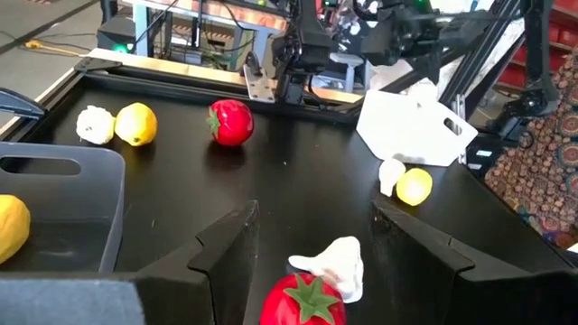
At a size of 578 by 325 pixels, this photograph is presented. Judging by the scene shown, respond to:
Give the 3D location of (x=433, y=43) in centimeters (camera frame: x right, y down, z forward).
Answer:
(20.1, -17.2, 41.1)

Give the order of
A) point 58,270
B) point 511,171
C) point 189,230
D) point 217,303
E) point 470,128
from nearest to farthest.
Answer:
point 217,303
point 58,270
point 189,230
point 470,128
point 511,171

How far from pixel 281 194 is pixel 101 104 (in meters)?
0.312

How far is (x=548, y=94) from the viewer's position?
671 mm

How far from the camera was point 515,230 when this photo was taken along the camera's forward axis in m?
0.453

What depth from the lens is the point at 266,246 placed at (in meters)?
0.310

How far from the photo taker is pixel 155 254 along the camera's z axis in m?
0.270

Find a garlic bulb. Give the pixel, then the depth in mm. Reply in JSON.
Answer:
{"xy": [337, 264], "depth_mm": 264}

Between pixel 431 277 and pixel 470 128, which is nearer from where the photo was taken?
pixel 431 277

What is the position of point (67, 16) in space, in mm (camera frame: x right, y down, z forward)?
(-2222, -1475, 2877)

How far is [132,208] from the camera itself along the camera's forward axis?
30.4 centimetres

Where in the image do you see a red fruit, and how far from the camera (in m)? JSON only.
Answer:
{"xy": [307, 299], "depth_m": 0.206}

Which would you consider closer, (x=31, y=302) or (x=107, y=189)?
(x=31, y=302)

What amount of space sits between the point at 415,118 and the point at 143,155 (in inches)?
20.37

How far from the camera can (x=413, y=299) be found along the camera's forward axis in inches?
2.97

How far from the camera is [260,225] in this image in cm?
33.1

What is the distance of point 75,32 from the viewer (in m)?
2.628

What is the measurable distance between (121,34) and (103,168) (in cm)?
178.1

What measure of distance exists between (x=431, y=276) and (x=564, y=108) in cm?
234.9
